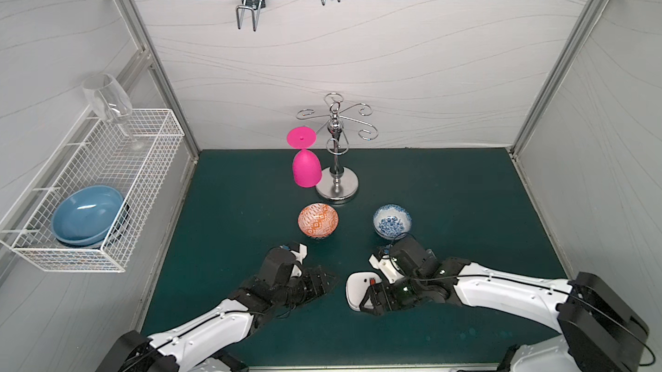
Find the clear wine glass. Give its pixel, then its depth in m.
(113, 106), 0.708 m
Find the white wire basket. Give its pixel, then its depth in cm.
(90, 203), 62.6 cm
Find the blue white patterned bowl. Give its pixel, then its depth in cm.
(390, 222), 102.4 cm
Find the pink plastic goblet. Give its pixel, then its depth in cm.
(307, 166), 92.4 cm
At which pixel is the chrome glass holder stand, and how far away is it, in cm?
(337, 183), 111.0 cm
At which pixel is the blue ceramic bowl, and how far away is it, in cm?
(83, 215), 62.6 cm
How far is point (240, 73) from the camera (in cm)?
101.9
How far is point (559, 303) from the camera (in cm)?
46.8
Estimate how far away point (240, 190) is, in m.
1.109
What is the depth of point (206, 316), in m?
0.549
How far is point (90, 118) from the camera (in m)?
0.740
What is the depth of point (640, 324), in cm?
46.3
